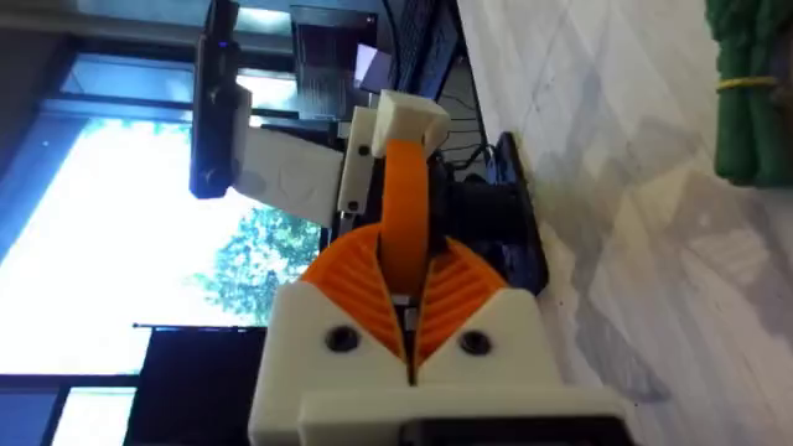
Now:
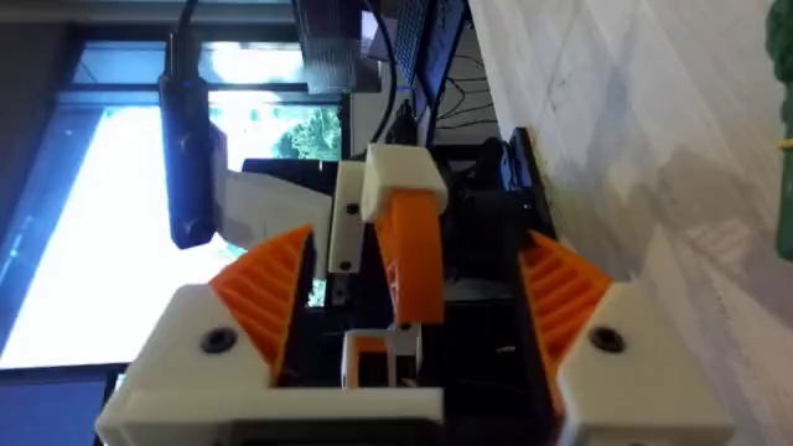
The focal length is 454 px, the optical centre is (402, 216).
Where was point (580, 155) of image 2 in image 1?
[560, 145]
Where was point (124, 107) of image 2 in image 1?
[110, 119]
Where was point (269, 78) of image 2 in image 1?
[261, 104]
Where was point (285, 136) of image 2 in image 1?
hidden
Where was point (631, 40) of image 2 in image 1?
[606, 41]
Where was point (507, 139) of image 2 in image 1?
[494, 143]
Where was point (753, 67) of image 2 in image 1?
[700, 47]
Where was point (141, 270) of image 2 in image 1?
[109, 283]
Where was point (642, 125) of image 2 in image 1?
[613, 110]
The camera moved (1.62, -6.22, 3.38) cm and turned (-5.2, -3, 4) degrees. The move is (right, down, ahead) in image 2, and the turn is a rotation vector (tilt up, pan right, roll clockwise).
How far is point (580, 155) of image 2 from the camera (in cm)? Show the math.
Match in image 1: (560, 145)
Lens distortion: small
Corrected for the turn = (560, 145) rotated by (5.2, 3, -4) degrees = (584, 88)
Disparity in y = 88 − 155 = -67 px
Pixels from centre = 88 − 216 = -128 px
Depth = (focal length × move down − pixels from centre × move ahead) / disparity = (454 × (-6.22) − (-128) × 3.38) / (-67) = (-2823.88 − (-432.64)) / (-67) = -2391.24 / (-67) = 35.7 cm
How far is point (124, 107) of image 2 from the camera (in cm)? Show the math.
Match in image 1: (110, 119)
Lens distortion: small
Corrected for the turn = (110, 119) rotated by (5.2, 3, -4) degrees = (129, 99)
Disparity in y = 99 − 107 = -8 px, too small to triangulate
Estimated depth ≈ 291.5 cm
